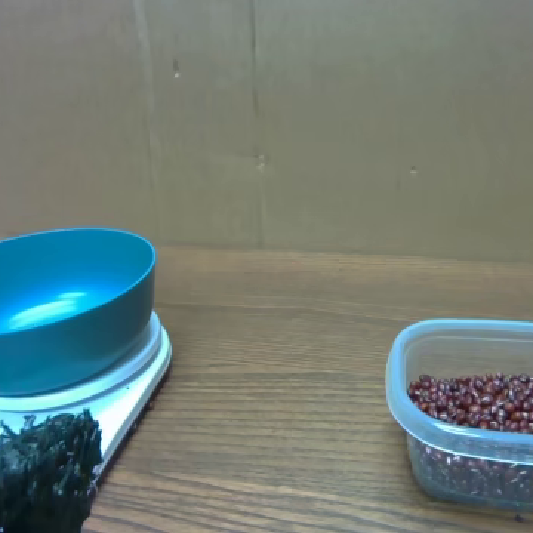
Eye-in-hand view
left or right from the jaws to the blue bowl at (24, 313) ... left
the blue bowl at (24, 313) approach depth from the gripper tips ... 27.6 cm
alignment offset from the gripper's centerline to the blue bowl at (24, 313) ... left 26.4 cm, down 13.4 cm
